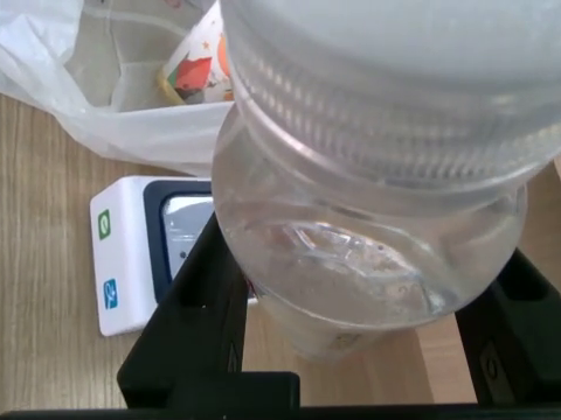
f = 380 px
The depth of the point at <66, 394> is 9.2 in.
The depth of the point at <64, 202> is 10.6 in.
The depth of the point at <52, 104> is 8.8 in.
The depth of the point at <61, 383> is 9.3 in.
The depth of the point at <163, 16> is 14.5 in.
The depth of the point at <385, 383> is 15.9 in.
